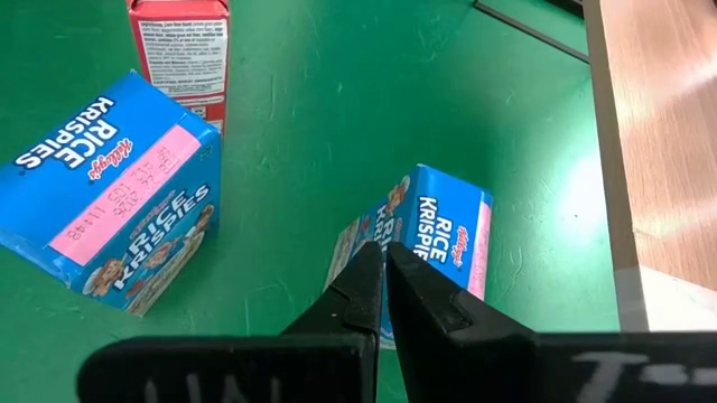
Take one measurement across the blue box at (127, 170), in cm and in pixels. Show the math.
Physical size ≈ 6.9 cm
Edge pixels: (54, 277), (175, 102)
Apparent size = sqrt((175 - 54)^2 + (277 - 102)^2) = 213 px
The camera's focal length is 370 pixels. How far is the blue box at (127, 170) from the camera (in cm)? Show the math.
Depth = focal length * physical size / apparent size = 370 * 6.9 / 213 = 12.0 cm
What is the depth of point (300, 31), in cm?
32.7
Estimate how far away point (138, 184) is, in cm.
12.1
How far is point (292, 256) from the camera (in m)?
0.252
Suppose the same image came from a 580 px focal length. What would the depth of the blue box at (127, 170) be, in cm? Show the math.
Depth = focal length * physical size / apparent size = 580 * 6.9 / 213 = 18.8 cm
